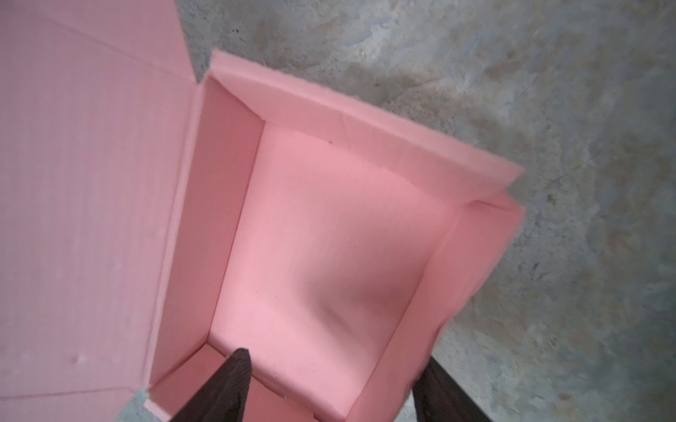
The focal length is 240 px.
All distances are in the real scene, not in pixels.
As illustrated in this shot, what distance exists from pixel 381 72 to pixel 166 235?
5.35 inches

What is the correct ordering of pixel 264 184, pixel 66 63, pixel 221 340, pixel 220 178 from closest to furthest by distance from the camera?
pixel 66 63 < pixel 220 178 < pixel 264 184 < pixel 221 340

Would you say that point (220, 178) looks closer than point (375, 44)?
Yes

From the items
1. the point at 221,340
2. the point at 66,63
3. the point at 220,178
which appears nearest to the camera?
the point at 66,63

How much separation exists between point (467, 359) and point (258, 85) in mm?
161

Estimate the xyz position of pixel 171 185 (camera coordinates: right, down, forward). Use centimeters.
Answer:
(-6.2, -1.6, 9.5)

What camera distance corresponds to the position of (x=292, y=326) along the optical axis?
13.9cm

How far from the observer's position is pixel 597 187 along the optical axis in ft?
0.388

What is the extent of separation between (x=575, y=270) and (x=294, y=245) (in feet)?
0.478

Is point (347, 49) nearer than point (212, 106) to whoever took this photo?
No

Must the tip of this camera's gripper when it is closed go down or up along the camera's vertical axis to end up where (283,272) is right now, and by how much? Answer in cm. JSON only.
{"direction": "up", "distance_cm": 2.6}

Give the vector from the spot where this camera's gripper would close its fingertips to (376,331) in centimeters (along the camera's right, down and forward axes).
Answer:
(2.9, 0.3, 3.5)

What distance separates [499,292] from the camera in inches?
5.02

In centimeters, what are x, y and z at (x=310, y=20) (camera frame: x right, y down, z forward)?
(-0.9, -11.5, 14.1)

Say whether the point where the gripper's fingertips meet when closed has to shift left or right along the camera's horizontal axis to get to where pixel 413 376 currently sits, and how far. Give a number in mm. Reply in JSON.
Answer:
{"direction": "right", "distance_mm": 32}

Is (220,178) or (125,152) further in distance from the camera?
(220,178)

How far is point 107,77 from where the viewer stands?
0.075 metres

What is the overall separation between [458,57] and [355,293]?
0.431 ft

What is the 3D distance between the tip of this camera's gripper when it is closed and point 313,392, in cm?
6.6

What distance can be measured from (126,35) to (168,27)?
0.039 feet

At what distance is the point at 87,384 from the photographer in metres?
0.110

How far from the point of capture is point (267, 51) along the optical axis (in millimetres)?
147

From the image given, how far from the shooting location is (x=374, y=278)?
0.123 m

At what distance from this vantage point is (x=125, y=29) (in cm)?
7.3

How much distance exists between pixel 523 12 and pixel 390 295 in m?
0.151

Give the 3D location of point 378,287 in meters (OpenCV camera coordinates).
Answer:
(0.027, 0.029, 0.123)

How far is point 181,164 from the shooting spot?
93 mm
